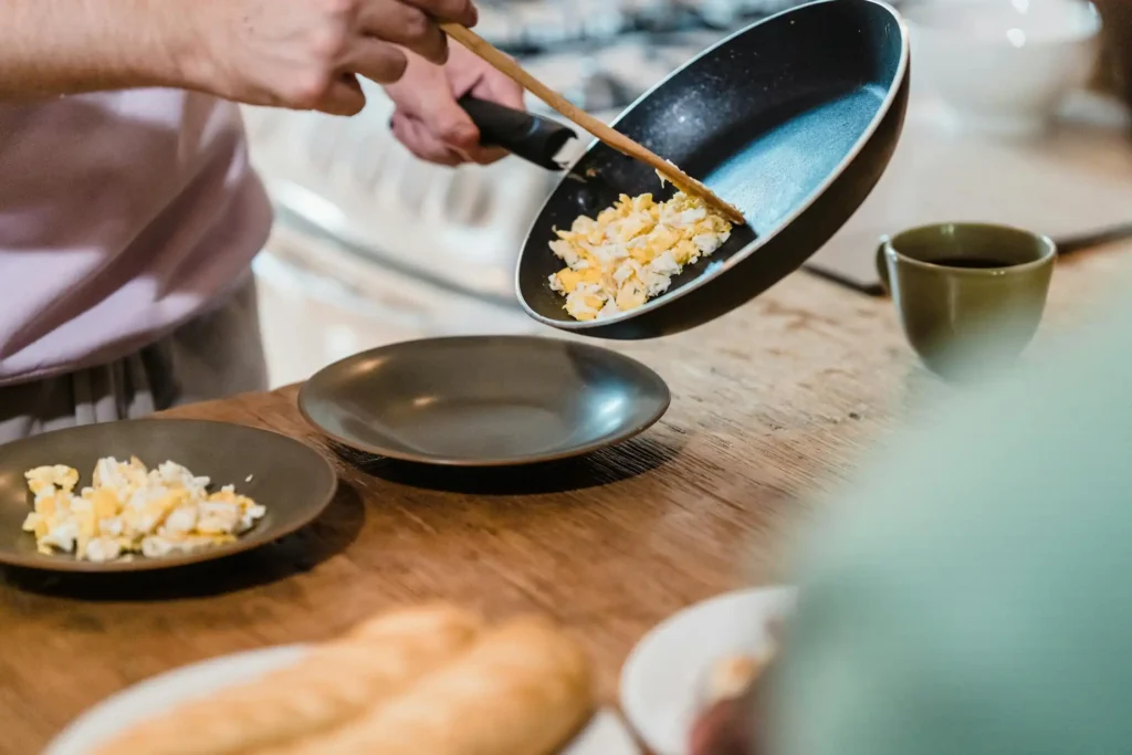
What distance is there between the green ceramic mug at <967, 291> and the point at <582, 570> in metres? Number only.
0.366
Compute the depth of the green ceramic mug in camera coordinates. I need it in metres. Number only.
1.291
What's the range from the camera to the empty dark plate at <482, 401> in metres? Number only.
1.247
